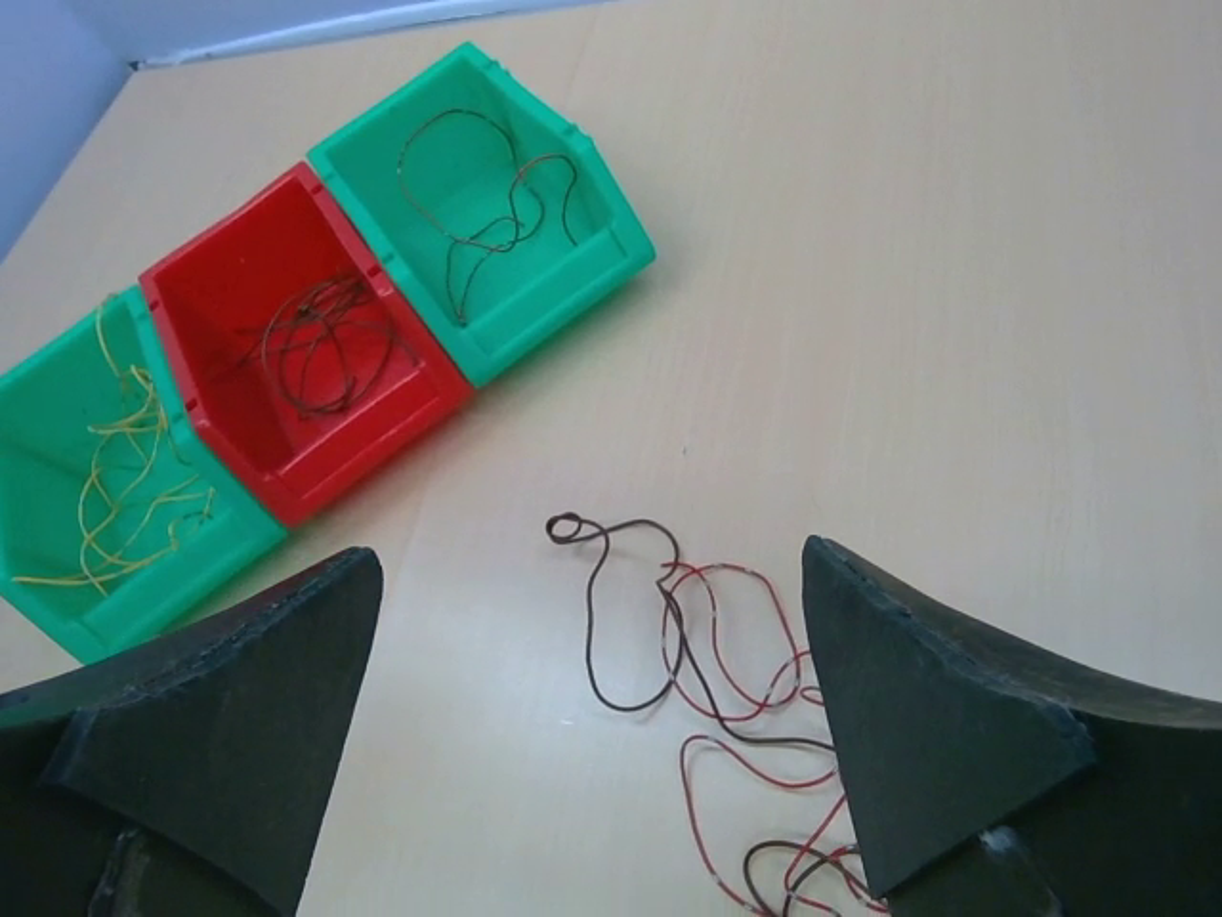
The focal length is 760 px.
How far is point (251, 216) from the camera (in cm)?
43.6
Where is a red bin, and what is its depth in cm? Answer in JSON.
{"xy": [312, 373], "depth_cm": 46.4}
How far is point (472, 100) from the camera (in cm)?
45.7
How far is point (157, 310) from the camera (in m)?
0.416
